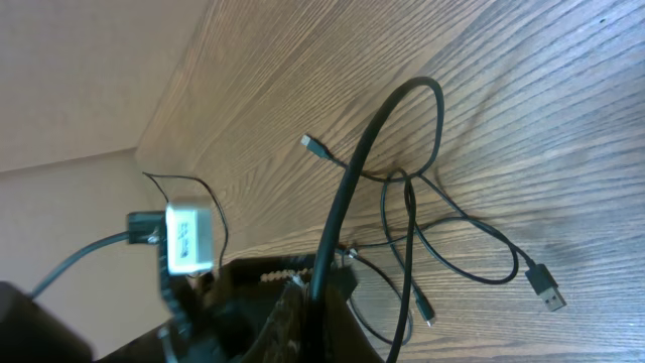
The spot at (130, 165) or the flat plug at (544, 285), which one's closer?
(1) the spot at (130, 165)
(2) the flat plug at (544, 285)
2
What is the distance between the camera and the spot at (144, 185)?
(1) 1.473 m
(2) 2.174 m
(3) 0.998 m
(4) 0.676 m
3
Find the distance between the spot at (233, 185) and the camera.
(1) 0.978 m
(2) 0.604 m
2
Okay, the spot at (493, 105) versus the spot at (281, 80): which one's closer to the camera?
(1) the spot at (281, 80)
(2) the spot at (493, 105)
2
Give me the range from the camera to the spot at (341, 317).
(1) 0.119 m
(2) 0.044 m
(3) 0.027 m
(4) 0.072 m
4
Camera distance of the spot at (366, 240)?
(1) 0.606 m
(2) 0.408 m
2
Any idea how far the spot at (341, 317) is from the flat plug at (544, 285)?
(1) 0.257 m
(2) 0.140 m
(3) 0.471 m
1
